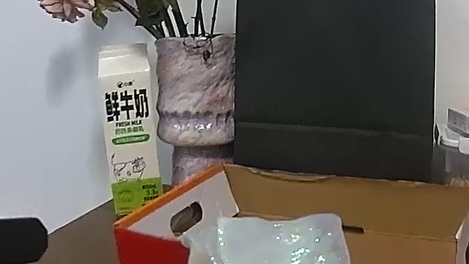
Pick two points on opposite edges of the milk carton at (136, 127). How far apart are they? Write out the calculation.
Actual size ≈ 7.2 cm
Opposite edges: (104, 131), (156, 126)
Apparent size = √((156 - 104)² + (131 - 126)²) = 52 px
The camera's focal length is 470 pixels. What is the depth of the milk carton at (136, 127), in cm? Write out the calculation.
Distance from the camera = focal length · actual size / apparent size = 470 · 7.2 / 52 = 65.1 cm
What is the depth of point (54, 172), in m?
0.893
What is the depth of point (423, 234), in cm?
53.4
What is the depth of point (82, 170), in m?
0.864
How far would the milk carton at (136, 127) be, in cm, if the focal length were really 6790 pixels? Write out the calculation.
Distance from the camera = focal length · actual size / apparent size = 6790 · 7.2 / 52 = 940.2 cm
